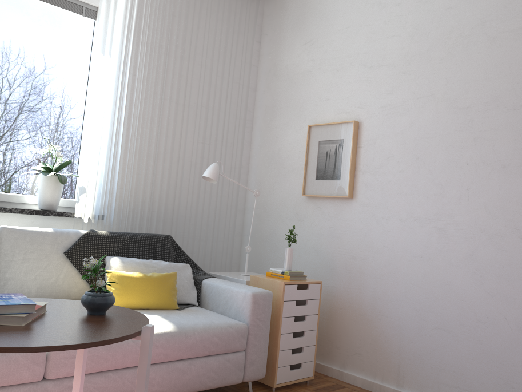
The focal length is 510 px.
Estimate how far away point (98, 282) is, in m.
1.44
